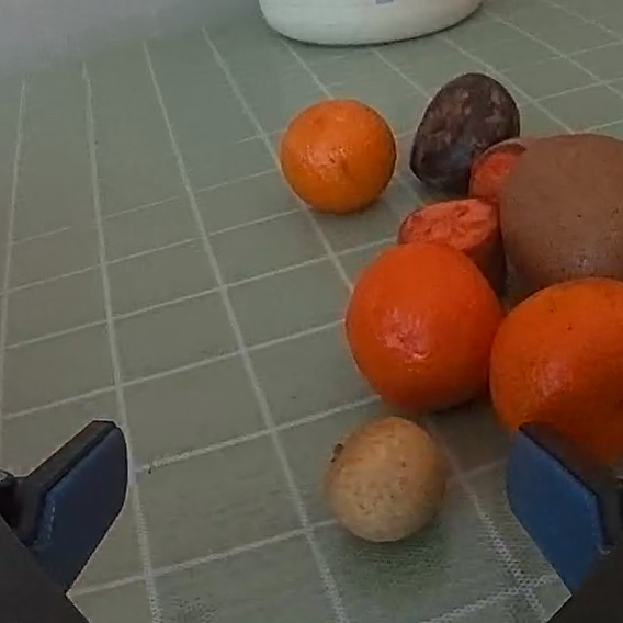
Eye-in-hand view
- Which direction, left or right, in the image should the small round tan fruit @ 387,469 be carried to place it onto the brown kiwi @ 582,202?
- Right
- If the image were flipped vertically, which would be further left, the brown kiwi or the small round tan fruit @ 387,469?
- The small round tan fruit
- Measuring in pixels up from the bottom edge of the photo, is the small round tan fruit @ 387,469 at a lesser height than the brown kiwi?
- Yes
